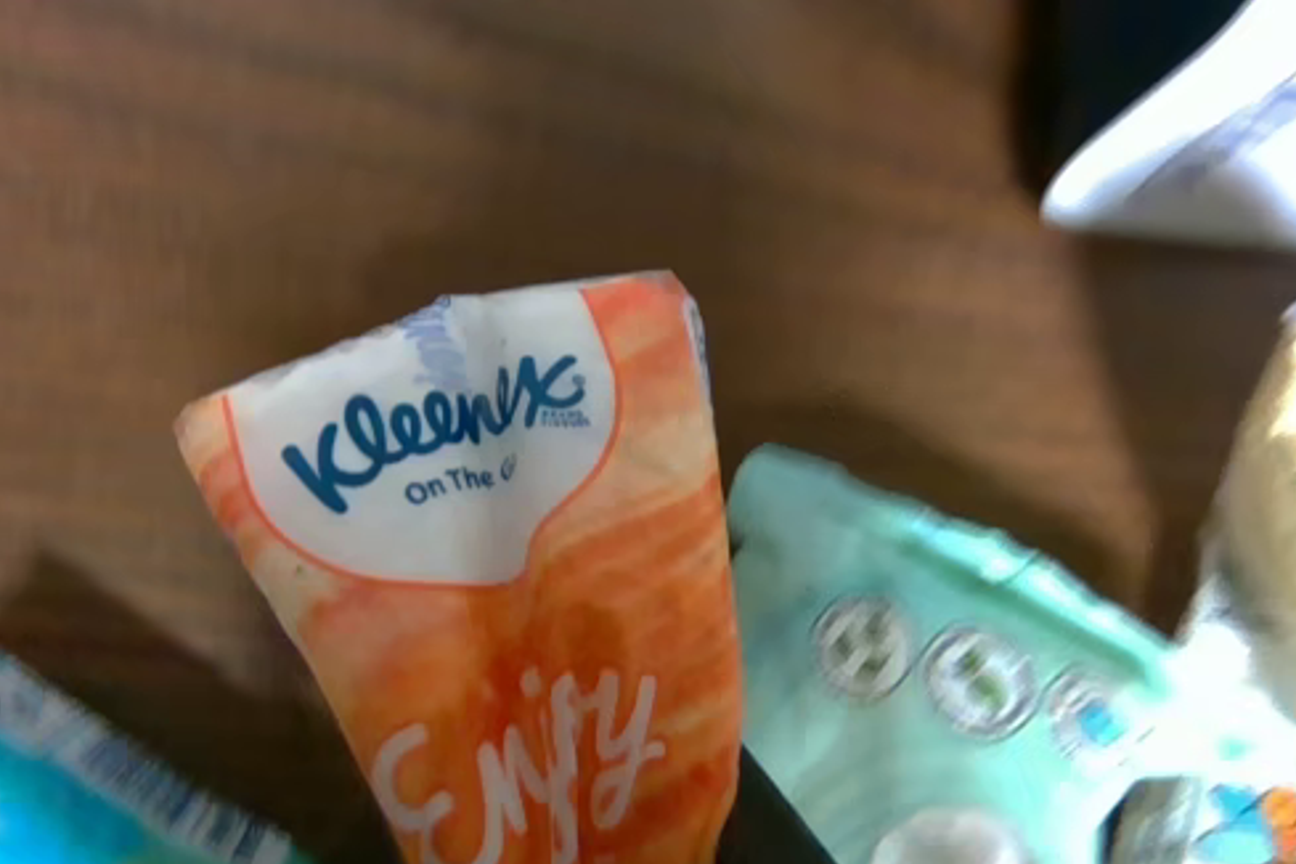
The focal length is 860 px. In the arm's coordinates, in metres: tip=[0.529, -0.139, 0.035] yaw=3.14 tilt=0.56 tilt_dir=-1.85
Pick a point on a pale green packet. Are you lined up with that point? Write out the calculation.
Pale green packet: pixel (966, 698)
Where the gripper would land: (549, 779)
Gap right in the image ≈ 0.056 m
Gap up in the image ≈ 0.007 m
Image right, in the arm's axes = (cos(yaw), sin(yaw)) = (cos(3.14), sin(3.14)) = (-1.000, 0.002)
Image up, in the arm's axes = (-sin(yaw), cos(yaw)) = (-0.002, -1.000)
Move = gap right × image right + gap up × image up = 0.056 × (-1.000, 0.002) + 0.007 × (-0.002, -1.000) = (-0.056, -0.007) m
Goal = tip + move = (0.529, -0.139) + (-0.056, -0.007) = (0.473, -0.146) m
Distance to move = √((-0.056)² + (-0.007)²) = 0.056 m
Lined up (within 0.02 m)? 0.056 ≥ 0.02, so no
